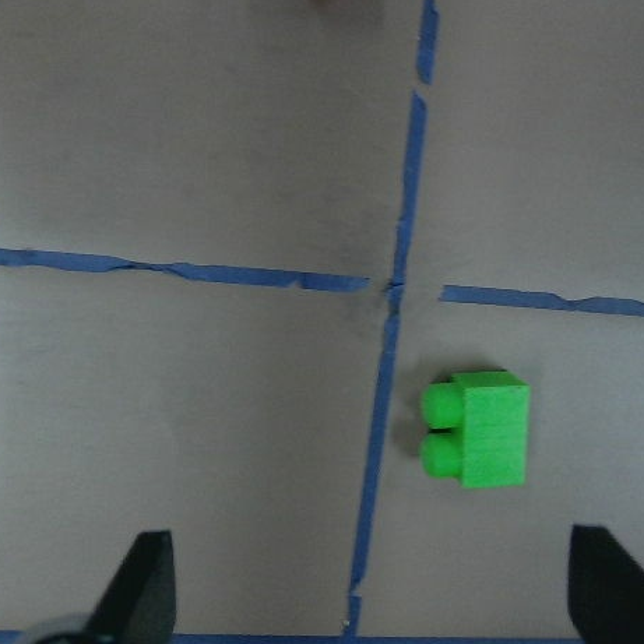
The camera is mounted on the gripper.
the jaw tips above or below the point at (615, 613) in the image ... above
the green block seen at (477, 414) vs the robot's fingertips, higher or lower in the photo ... higher
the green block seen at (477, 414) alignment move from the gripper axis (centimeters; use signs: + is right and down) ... (7.8, 2.3)
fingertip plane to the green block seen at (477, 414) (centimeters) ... 21.5
